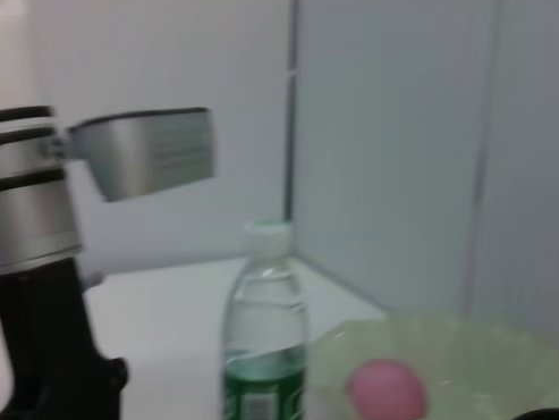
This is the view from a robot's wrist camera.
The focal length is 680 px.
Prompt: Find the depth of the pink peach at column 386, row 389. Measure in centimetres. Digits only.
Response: 50.4

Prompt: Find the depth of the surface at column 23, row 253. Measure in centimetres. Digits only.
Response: 34.7

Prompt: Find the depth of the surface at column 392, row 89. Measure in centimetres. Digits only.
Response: 74.8

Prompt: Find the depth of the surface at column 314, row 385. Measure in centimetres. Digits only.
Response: 50.7

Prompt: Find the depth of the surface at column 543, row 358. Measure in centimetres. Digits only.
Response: 55.7

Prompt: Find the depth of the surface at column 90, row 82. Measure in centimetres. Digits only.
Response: 86.6

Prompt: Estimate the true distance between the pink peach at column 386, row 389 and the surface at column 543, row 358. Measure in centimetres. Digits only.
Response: 14.9

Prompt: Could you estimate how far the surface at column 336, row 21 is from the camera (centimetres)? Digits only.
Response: 84.0

